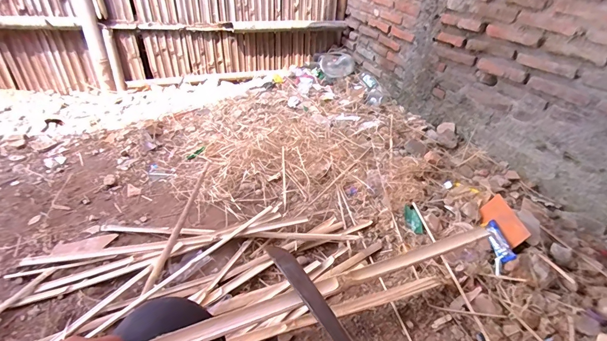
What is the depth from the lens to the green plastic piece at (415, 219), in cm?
118.9
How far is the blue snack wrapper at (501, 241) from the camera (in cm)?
110.0
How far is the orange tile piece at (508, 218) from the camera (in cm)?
114.3
